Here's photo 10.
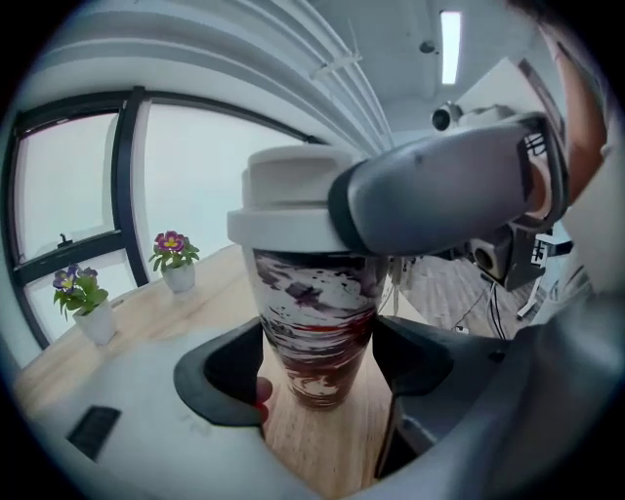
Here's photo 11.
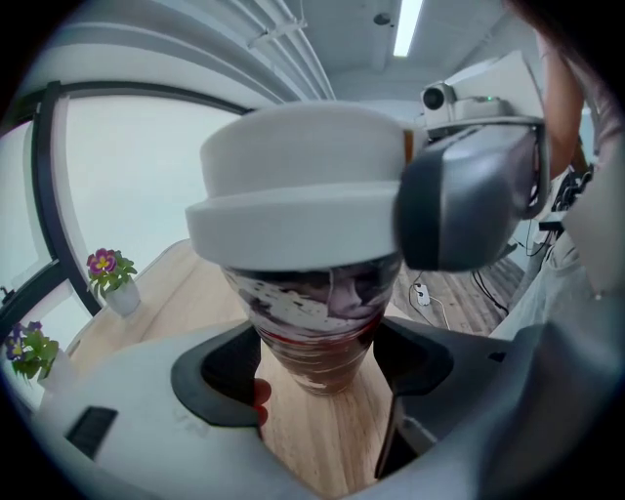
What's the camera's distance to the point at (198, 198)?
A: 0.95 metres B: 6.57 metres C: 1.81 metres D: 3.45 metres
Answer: A: 0.95 metres
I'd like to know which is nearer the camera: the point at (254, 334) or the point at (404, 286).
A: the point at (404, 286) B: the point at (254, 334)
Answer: B: the point at (254, 334)
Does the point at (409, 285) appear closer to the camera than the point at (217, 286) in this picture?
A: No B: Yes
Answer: A: No
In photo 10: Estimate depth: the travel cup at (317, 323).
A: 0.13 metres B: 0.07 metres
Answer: B: 0.07 metres
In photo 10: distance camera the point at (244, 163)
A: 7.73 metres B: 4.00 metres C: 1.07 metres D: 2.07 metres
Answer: C: 1.07 metres
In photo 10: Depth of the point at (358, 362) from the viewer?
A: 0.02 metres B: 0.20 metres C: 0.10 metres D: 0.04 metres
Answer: C: 0.10 metres
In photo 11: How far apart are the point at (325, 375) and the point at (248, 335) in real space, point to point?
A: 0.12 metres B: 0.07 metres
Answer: B: 0.07 metres
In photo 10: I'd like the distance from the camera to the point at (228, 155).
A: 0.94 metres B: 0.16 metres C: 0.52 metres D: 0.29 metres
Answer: A: 0.94 metres
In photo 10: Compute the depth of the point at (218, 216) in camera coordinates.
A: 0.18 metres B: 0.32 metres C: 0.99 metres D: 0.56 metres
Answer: C: 0.99 metres
